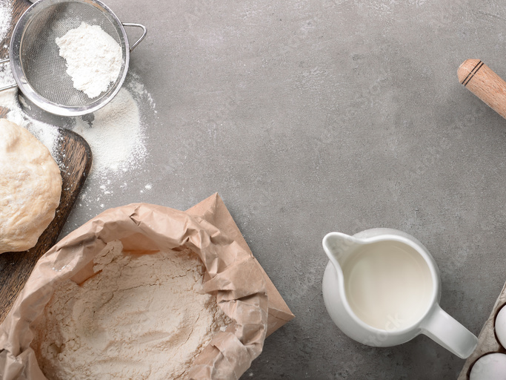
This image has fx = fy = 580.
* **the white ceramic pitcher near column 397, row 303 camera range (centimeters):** 43.0
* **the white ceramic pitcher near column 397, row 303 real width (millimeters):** 84
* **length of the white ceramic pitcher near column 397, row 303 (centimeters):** 13.3
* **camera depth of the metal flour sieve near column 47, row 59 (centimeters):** 48.6
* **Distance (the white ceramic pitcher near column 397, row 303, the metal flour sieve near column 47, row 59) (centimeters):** 34.4
